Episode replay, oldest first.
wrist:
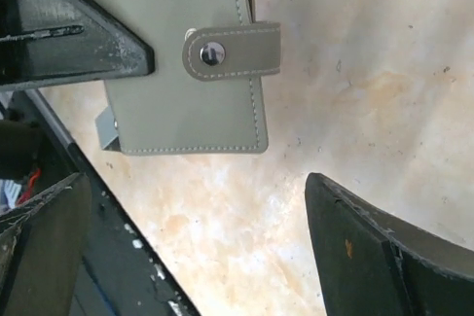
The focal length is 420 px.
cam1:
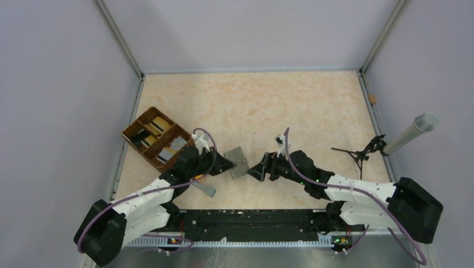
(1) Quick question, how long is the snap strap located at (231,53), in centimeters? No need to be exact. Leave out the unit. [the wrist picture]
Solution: 4
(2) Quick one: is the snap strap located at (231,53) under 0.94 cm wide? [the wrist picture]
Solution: No.
